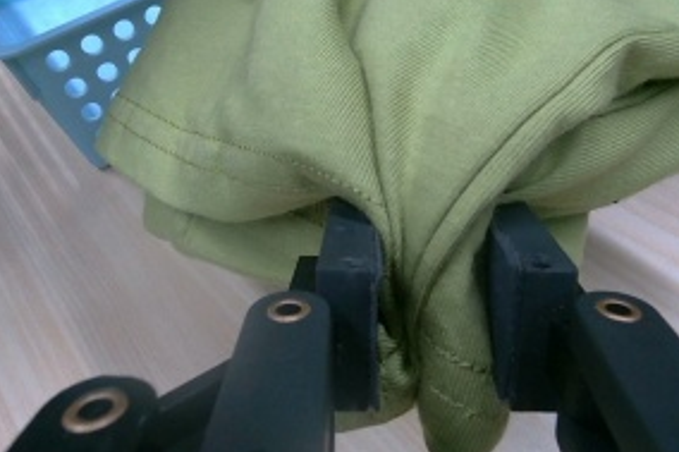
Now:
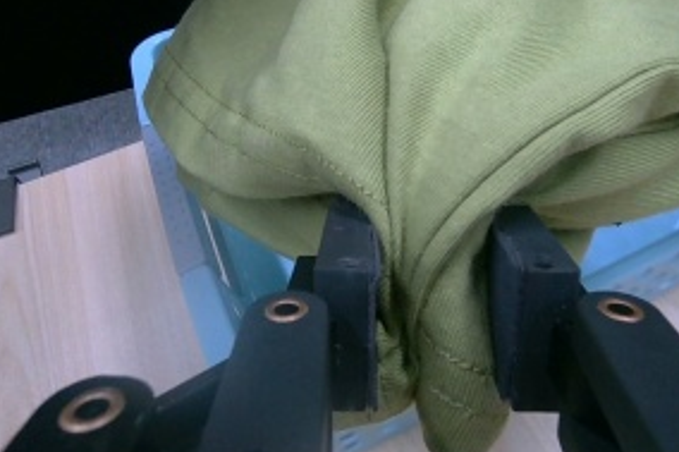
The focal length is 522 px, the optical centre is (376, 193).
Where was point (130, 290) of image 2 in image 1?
out of view
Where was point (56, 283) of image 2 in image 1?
out of view
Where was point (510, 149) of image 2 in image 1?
moved
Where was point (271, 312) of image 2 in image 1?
on the gripper
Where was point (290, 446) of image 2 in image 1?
on the gripper
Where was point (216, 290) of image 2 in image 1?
out of view
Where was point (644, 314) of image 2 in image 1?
on the gripper
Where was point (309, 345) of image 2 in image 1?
on the gripper
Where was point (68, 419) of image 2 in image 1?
on the gripper
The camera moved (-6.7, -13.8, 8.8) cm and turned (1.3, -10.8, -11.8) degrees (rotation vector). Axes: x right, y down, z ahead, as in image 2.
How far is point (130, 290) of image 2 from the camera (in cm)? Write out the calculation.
Same point in image 1: out of view, so can't triangulate
Depth ≈ 26.2 cm
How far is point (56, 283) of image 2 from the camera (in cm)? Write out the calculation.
Same point in image 1: out of view, so can't triangulate
Depth ≈ 26.7 cm
